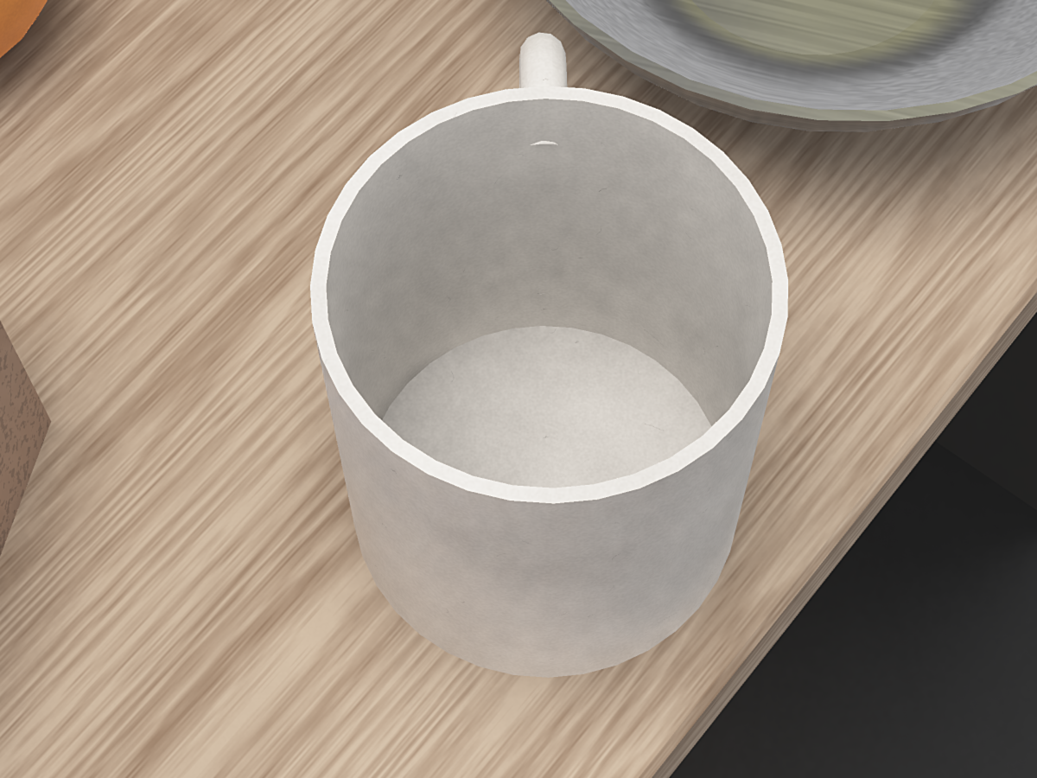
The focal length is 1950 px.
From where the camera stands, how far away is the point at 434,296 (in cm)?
44.3

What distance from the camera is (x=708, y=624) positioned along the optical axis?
0.443 metres

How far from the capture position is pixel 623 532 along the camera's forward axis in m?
0.367

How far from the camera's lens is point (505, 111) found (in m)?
0.391

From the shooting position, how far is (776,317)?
1.199 feet

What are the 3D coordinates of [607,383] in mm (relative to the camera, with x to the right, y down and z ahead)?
(21, -1, 466)

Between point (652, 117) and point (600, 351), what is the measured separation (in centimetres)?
9.5

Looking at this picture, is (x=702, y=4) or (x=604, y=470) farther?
(x=702, y=4)

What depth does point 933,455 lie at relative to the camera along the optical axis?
1.465 m

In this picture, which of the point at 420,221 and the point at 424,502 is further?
the point at 420,221

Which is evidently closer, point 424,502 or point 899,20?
point 424,502

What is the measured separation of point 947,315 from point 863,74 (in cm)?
7.0

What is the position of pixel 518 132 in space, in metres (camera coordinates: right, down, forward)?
(0.000, -0.052, 0.398)

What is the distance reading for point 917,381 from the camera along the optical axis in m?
0.470

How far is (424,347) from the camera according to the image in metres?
0.460

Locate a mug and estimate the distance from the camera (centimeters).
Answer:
[547,364], 46.8 centimeters

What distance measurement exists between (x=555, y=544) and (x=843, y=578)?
108.5 cm

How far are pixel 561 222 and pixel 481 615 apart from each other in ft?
0.291
